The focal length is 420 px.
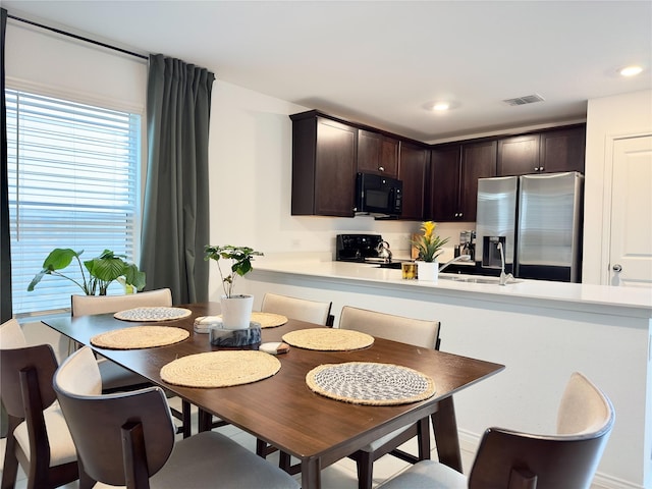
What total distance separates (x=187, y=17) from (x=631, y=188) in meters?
3.60

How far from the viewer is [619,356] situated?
192 cm

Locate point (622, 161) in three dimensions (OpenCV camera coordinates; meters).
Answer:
(2.49, -0.70, 3.57)

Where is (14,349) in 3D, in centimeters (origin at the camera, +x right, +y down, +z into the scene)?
(-90, 30, 123)

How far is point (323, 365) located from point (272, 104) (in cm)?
303

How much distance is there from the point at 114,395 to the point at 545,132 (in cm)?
445

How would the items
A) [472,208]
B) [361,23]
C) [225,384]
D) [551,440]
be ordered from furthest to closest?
[472,208]
[361,23]
[225,384]
[551,440]

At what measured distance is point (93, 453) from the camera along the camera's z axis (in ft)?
3.23

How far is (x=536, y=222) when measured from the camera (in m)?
3.93

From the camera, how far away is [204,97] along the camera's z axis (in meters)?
3.20

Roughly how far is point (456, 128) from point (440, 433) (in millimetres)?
4050

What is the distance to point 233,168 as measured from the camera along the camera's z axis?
3.55 metres

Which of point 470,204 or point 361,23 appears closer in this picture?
point 361,23

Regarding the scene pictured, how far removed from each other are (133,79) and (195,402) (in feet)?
8.68

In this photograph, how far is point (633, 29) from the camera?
8.00 ft

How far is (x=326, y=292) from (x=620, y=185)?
268cm

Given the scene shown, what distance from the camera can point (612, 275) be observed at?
362cm

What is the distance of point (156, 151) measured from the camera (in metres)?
2.91

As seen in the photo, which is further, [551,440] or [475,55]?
[475,55]

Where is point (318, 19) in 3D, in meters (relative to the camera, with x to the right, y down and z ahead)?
(-0.04, -1.27, 2.41)

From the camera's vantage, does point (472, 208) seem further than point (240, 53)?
Yes

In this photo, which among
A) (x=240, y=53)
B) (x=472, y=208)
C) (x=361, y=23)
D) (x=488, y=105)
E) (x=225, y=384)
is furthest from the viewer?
(x=472, y=208)

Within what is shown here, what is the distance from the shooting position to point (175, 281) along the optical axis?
9.89 ft
